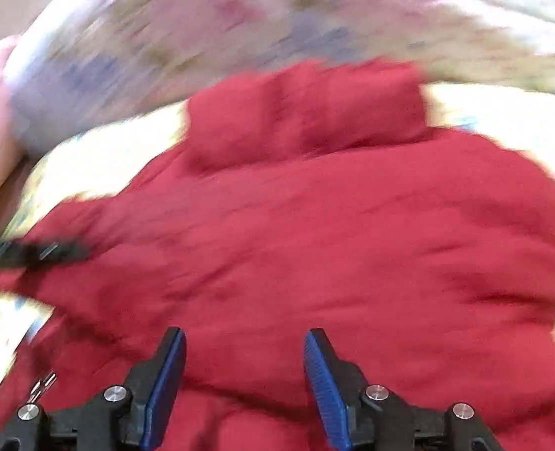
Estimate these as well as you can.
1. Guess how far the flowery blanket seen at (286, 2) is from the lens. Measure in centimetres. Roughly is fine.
28 centimeters.
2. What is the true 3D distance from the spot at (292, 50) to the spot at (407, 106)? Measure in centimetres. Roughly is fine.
16 centimeters.
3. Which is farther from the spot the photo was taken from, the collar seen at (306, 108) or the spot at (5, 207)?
The spot at (5, 207).
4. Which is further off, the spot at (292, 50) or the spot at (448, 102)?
The spot at (292, 50).
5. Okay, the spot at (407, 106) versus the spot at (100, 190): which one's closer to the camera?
The spot at (407, 106).
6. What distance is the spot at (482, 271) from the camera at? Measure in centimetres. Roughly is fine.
15 centimeters.
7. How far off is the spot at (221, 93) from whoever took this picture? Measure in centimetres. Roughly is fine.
31 centimeters.
